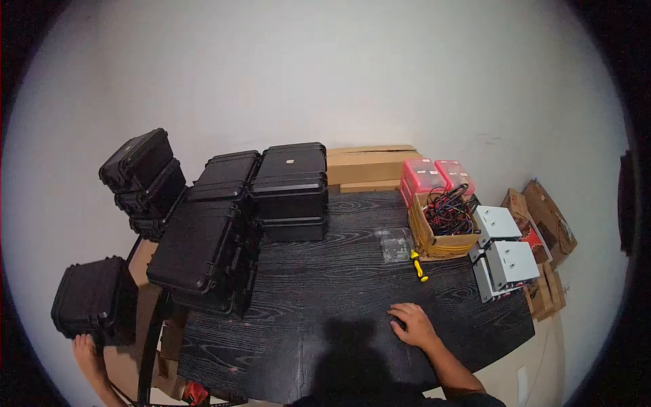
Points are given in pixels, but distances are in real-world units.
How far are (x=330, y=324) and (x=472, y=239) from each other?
519mm

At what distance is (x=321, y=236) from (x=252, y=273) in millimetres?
261

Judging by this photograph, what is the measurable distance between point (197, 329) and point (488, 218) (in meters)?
0.988

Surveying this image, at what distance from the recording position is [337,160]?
3.480 feet

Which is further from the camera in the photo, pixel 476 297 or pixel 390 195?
pixel 390 195

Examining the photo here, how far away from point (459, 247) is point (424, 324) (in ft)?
0.963

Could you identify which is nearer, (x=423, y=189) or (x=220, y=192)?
(x=220, y=192)

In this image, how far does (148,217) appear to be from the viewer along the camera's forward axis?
0.525m

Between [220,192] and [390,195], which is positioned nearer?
[220,192]

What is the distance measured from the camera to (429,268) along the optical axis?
23.27 inches

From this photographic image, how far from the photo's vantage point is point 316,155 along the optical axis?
65.7 centimetres

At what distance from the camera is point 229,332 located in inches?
18.73

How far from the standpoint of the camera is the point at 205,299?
48.7 centimetres

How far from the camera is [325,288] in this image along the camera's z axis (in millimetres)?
587

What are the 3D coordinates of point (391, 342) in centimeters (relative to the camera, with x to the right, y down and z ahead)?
(20.4, 38.4, 45.1)

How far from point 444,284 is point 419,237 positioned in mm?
186

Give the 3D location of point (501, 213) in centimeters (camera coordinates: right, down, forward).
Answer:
(64.4, 3.8, 50.9)

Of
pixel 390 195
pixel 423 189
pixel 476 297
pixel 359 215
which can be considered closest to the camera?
pixel 476 297

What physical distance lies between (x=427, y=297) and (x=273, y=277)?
48.7cm

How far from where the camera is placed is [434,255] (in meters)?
0.582

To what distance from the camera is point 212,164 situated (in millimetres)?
698

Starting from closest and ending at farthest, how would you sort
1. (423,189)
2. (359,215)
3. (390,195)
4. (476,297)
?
(476,297) < (423,189) < (359,215) < (390,195)

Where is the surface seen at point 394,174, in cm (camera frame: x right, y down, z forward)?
(41.5, -15.4, 105.9)
